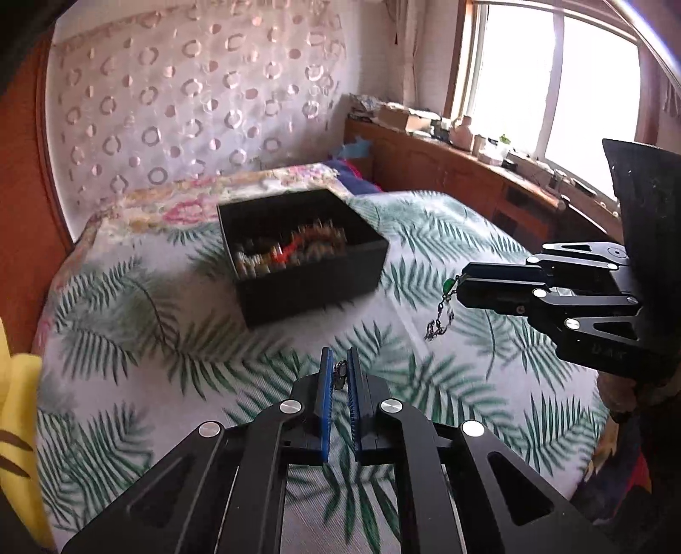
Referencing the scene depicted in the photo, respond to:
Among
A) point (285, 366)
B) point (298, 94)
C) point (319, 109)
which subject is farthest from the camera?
point (319, 109)

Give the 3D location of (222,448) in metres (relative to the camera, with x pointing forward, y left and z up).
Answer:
(0.060, 0.034, -0.046)

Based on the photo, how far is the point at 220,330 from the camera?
19.9 cm

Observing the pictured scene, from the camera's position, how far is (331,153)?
73.93 inches

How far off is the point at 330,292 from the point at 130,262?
255mm

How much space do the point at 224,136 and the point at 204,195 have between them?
0.916 meters

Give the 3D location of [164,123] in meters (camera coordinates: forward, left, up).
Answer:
(1.247, 1.235, 1.172)

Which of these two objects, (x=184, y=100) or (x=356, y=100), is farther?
(x=356, y=100)

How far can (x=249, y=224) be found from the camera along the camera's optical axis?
264mm

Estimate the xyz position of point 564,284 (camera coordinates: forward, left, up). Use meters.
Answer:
(0.123, -0.145, 0.004)

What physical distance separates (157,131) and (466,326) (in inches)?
82.32

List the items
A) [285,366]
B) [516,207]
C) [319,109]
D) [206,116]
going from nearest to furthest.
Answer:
[285,366]
[516,207]
[206,116]
[319,109]

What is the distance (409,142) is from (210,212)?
1.302 metres

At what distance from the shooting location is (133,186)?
1.394 meters

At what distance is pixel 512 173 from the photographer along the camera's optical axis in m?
1.129

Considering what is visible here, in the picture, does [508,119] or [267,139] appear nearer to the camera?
[508,119]

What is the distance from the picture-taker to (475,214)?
42.7 centimetres

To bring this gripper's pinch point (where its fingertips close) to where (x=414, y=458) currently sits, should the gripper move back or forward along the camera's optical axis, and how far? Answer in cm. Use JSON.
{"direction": "back", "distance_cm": 7.5}

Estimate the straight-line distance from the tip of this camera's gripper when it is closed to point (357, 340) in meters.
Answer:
0.078

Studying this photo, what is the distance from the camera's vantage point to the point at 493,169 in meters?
1.092

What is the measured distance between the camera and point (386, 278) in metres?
0.267

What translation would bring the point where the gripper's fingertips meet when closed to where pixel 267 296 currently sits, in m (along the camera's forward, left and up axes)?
(0.055, 0.053, 0.030)

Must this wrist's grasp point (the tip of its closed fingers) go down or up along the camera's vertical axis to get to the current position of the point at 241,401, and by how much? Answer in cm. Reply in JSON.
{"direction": "down", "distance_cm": 4.1}

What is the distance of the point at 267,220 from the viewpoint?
272mm

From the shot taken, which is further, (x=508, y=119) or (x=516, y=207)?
(x=508, y=119)

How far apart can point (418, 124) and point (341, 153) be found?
0.590 m

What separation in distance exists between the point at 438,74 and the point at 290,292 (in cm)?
221.0
